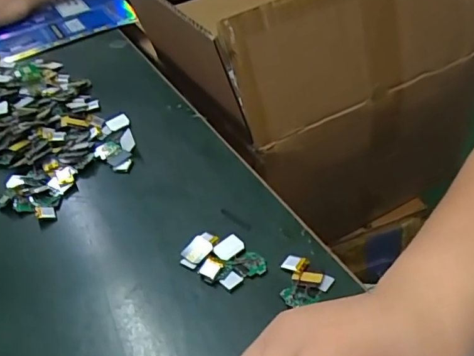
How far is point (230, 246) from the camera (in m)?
0.38
